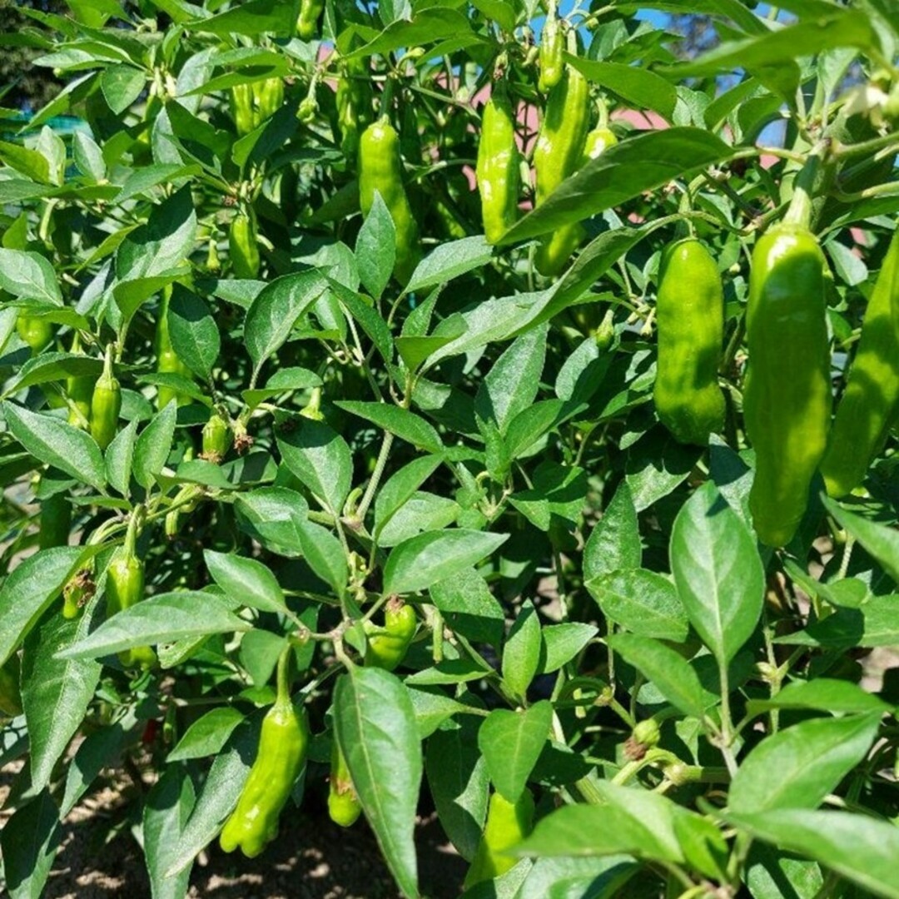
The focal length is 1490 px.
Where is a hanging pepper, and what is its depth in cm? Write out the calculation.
Pixel: (786, 370)
Edges: (780, 545), (812, 156)
Span in the image = sqrt((812 - 780)^2 + (545 - 156)^2) = 390 px
Physical span: about 12.6 cm
Depth = focal length * physical span / span in the image = 1490 * 12.6 / 390 = 48.1 cm
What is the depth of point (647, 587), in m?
0.543
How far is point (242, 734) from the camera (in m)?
0.618
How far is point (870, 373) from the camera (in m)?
0.523
